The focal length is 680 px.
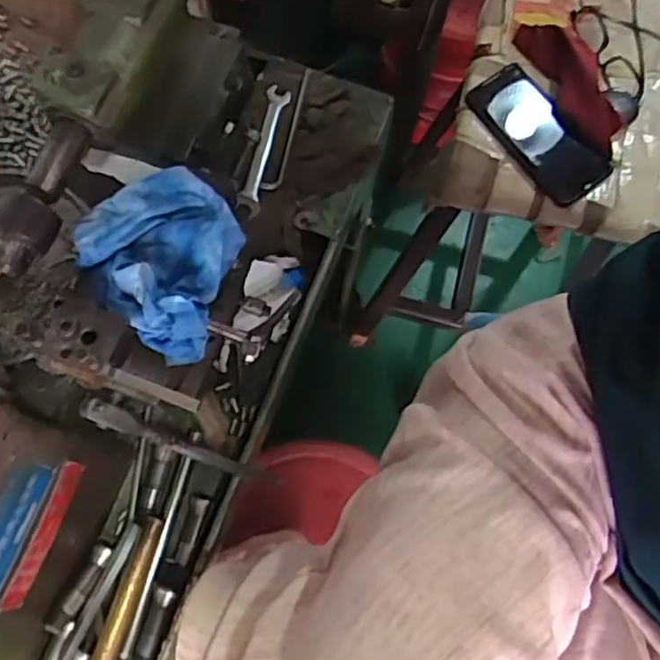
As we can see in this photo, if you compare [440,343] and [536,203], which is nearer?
[536,203]

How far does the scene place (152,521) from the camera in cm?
59.1

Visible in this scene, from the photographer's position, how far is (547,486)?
0.432 meters

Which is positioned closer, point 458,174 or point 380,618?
point 380,618

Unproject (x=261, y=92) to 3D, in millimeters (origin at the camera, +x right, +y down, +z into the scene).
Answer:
(-70, -240, 680)

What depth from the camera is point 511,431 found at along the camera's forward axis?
1.463 ft

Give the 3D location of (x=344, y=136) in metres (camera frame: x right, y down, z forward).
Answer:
(0.014, -0.190, 0.664)

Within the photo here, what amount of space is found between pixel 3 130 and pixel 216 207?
350mm

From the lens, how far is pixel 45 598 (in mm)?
565

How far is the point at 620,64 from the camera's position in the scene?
74.8cm

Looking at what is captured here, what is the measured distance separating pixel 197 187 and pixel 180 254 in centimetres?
5.4

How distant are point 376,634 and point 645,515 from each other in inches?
6.66

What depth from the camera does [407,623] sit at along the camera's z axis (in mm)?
390

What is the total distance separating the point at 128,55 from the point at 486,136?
0.399 meters

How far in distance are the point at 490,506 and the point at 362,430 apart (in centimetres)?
99.0

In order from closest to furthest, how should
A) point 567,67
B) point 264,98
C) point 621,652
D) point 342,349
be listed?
1. point 621,652
2. point 264,98
3. point 567,67
4. point 342,349

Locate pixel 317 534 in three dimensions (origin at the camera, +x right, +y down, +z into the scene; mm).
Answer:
(-17, 279, 937)

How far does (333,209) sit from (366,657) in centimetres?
41.8

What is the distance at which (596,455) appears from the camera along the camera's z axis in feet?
1.457

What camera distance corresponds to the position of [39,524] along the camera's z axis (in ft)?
1.578

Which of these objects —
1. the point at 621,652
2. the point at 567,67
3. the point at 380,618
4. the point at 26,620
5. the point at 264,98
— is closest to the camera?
the point at 380,618

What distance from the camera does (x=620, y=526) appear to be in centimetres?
45.0
